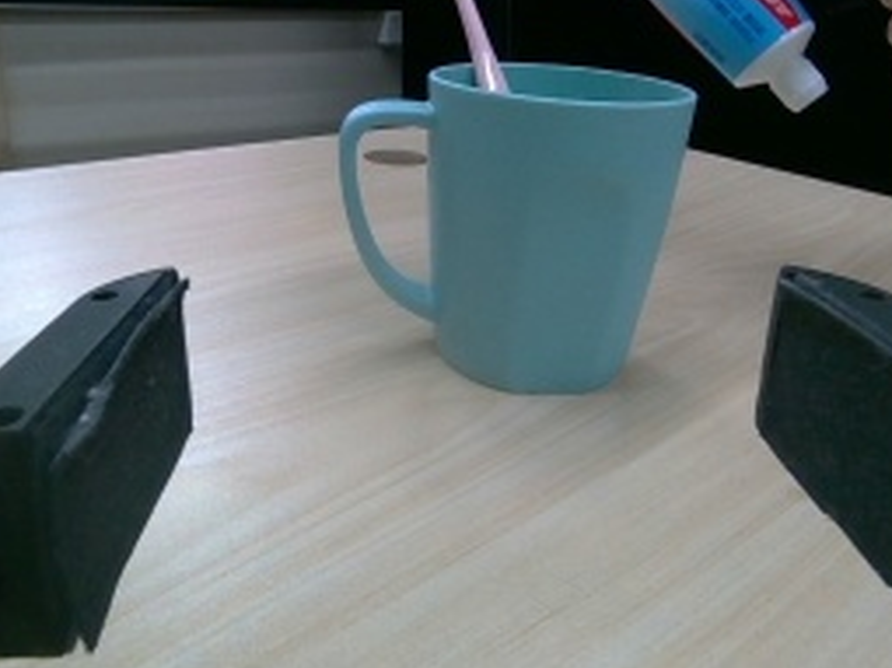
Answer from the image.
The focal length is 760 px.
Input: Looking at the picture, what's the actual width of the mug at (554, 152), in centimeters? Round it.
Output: 11
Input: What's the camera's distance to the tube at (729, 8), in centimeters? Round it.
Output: 31
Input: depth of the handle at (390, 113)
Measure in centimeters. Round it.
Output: 25
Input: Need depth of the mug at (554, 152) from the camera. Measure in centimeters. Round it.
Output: 22
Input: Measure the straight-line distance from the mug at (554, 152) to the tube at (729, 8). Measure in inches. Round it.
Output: 6
